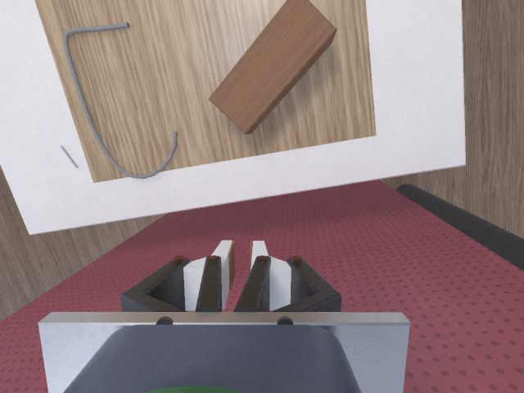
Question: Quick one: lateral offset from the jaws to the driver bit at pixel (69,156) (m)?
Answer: 0.247m to the left.

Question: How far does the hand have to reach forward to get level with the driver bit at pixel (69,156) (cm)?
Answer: 21.8cm.

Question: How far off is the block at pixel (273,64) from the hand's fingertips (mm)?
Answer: 196mm.

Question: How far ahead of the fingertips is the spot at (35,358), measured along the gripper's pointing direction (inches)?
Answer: 3.8in.

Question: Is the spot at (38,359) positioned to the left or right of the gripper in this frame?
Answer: Left.

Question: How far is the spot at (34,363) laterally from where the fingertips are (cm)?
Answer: 21.3cm to the left.

